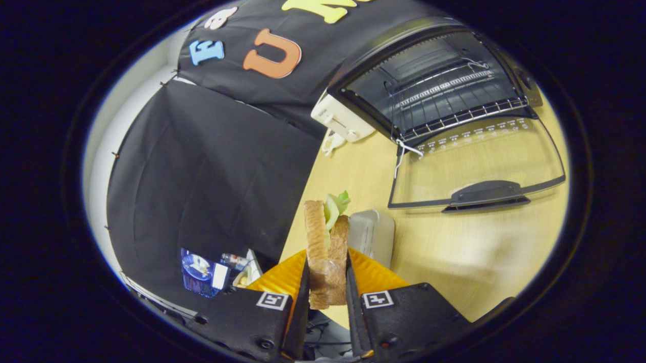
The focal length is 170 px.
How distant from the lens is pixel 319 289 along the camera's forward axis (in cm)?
9.4

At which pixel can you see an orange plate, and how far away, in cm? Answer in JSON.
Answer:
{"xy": [372, 273], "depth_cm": 8.9}

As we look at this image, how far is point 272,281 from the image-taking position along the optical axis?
81 millimetres

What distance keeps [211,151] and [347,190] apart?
824 millimetres

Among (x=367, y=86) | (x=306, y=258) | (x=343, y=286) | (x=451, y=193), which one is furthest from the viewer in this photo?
(x=367, y=86)

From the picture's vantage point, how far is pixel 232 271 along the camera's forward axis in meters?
0.69

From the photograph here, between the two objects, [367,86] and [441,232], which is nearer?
[441,232]

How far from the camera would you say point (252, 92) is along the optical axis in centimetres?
77.8

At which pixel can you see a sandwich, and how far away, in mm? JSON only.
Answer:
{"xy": [326, 248], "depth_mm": 110}

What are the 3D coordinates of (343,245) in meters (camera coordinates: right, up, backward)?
(0.014, -0.053, -0.112)

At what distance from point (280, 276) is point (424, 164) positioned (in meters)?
0.26

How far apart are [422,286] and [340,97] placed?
0.26m

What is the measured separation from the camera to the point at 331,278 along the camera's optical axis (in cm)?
9.7

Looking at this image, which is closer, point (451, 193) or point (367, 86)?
point (451, 193)

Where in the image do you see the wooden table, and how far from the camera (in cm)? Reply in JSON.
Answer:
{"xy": [456, 253], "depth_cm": 12.6}

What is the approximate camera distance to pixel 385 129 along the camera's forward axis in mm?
250

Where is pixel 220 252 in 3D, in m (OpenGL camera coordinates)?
(-0.610, -0.470, -0.759)

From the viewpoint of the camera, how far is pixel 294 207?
949 millimetres

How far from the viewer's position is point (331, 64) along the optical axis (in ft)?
1.67

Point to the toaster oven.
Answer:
[435,80]

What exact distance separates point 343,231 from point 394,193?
172 mm
